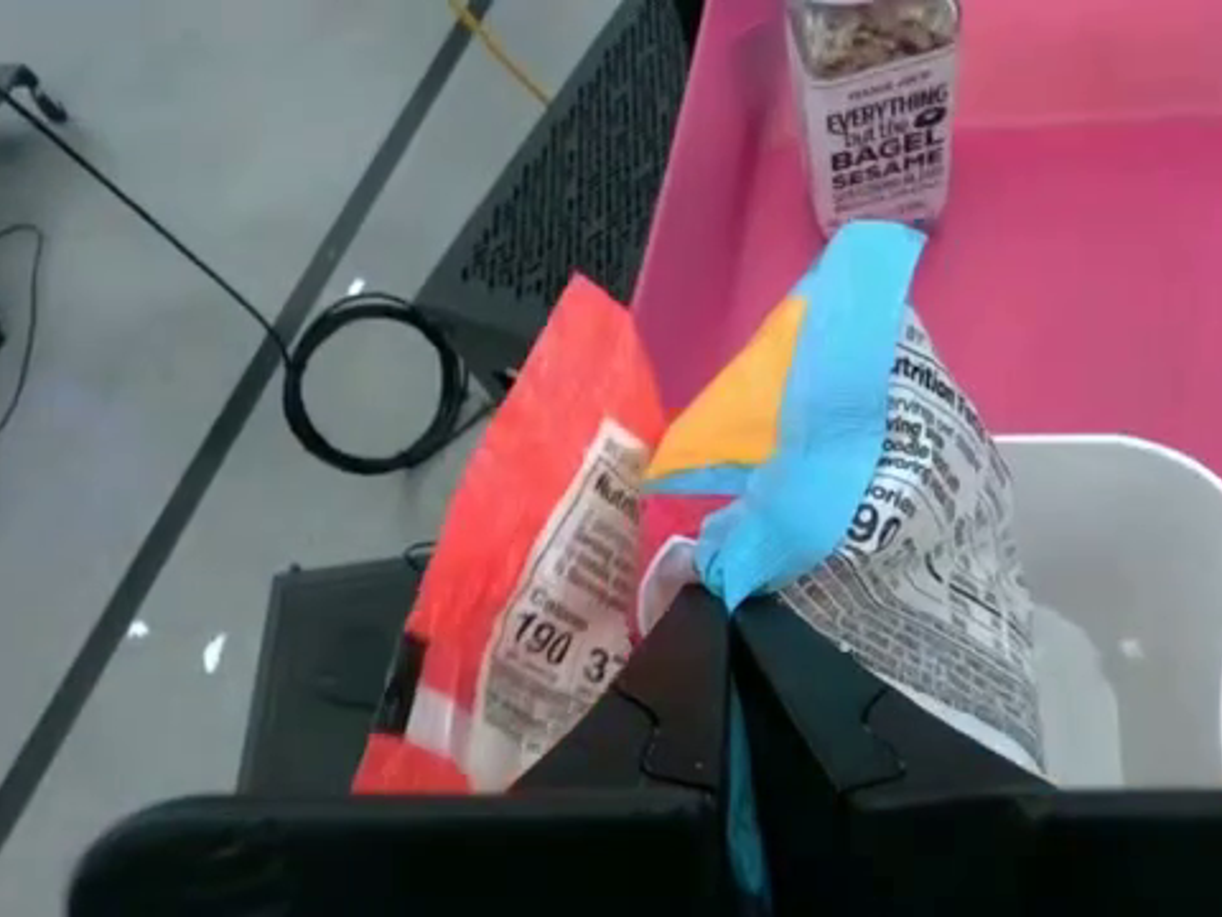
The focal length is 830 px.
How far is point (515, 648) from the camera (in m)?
0.119
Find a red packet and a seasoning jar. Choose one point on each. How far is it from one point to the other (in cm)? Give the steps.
Red packet: at (540, 574), depth ~ 12.1 cm
Seasoning jar: at (871, 103), depth ~ 23.3 cm
Offset across the image ~ 14.4 cm
Depth offset = 23.3 - 12.1 = 11.2 cm
Straight-line distance = sqrt(offset across the image**2 + depth offset**2) = sqrt(14.4**2 + 11.2**2) = 18.2 cm
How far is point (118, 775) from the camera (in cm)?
124.1
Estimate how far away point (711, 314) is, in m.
0.274
